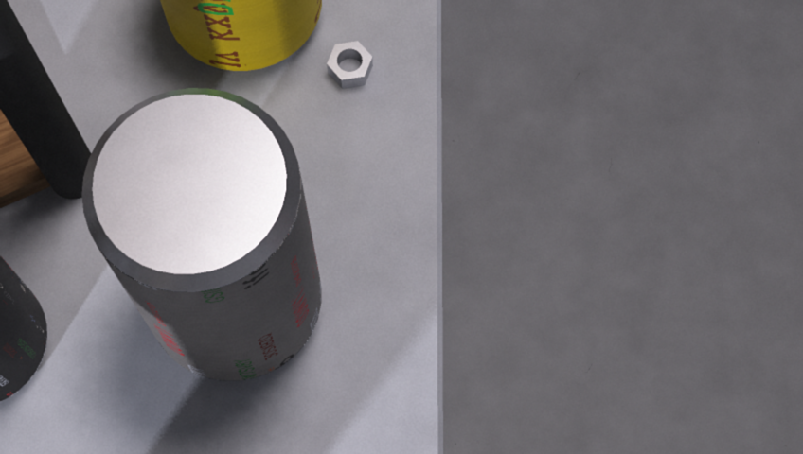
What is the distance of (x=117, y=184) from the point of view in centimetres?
41.3

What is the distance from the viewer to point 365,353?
20.53 inches

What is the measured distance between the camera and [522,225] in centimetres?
152.3

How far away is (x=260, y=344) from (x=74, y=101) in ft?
0.482

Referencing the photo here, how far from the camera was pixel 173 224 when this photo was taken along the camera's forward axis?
0.409 m

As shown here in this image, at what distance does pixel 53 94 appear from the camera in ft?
1.555

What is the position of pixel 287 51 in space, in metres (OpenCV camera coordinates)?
(-0.046, -0.070, 0.552)

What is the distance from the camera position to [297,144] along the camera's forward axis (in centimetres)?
55.0

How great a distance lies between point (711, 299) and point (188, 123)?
3.778 ft

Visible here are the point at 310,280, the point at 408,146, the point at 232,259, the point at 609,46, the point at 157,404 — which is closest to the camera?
the point at 232,259

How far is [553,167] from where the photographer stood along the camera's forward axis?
5.074ft

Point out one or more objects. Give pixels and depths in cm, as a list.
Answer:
- can (207, 230): 40.9 cm

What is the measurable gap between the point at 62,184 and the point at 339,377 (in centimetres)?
12.9

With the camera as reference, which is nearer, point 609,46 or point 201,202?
point 201,202

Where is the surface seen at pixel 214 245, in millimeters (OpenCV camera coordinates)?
(-55, 5, 407)

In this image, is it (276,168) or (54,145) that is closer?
(276,168)

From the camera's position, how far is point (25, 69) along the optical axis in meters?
0.444

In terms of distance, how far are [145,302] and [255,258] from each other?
4.7 cm
